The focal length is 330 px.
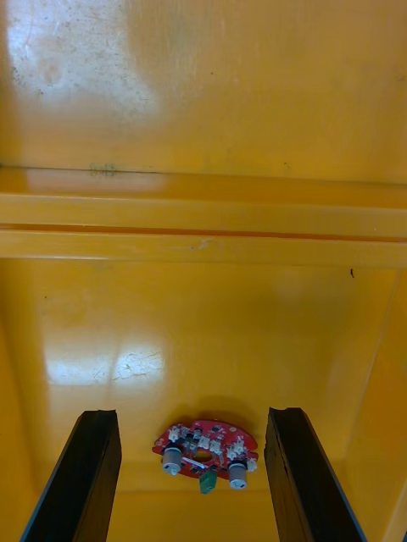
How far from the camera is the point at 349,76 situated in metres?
0.203

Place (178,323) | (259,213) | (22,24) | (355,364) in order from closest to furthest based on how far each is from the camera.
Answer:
(259,213) < (22,24) < (178,323) < (355,364)

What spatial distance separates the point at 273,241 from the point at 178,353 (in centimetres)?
14.1

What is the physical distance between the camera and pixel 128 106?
0.205 metres

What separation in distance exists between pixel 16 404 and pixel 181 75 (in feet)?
0.935

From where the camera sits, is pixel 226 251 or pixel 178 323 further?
pixel 178 323

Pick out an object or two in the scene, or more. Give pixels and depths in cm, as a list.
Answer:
- spare circuit board (206, 445): 29.2 cm

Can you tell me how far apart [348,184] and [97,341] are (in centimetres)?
21.9

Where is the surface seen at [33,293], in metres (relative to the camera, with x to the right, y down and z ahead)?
(-0.121, 0.023, 0.247)

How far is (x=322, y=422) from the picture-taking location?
0.306 meters

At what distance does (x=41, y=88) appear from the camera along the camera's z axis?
0.200 m

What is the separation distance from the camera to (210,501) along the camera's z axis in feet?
1.089

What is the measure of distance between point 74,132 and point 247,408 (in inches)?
10.25

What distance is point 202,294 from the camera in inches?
9.95

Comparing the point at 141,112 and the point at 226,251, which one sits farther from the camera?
the point at 141,112

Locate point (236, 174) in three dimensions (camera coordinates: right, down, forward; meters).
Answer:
(0.028, -0.059, 0.222)

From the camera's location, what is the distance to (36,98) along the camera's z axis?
0.202m

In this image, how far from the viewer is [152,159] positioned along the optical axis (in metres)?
0.217
